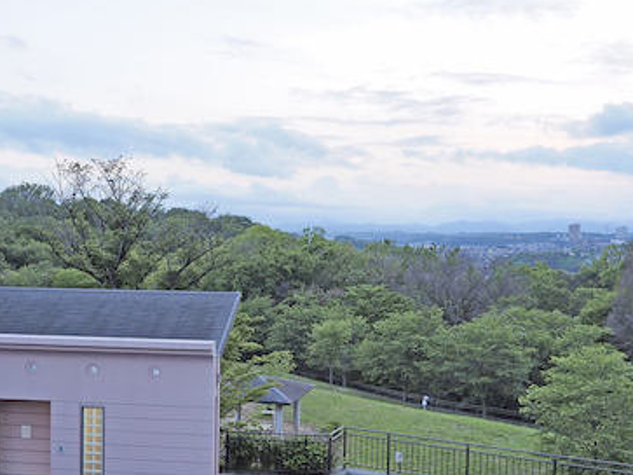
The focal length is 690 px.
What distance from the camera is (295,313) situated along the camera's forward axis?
42.3m

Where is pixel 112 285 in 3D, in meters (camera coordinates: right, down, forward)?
(-10.56, 2.49, 34.69)

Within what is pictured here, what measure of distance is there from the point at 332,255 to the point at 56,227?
86.2 ft

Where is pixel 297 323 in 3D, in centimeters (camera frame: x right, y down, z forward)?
(-121, 524, 4156)

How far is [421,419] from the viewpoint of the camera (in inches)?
1088

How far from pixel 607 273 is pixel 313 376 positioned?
97.6 ft

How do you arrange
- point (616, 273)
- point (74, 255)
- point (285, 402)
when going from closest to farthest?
1. point (285, 402)
2. point (74, 255)
3. point (616, 273)

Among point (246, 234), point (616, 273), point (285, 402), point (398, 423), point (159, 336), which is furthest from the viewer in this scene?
point (246, 234)

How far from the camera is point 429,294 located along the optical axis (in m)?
50.3

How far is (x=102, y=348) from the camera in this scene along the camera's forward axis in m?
13.0

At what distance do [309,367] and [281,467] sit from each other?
26.4m

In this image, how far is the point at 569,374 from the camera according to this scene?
19236 millimetres

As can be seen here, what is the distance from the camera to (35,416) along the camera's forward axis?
46.7 feet

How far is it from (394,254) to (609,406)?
46.9 meters

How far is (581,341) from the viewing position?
34816mm

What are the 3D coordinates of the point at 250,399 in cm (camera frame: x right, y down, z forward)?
(-175, 423, 1783)

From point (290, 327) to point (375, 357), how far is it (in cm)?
698

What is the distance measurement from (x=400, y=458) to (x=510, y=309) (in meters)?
26.9

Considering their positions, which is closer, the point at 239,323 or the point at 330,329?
the point at 239,323

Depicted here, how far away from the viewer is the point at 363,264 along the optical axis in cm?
6051

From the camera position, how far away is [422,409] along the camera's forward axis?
31.8m

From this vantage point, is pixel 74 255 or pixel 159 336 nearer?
pixel 159 336
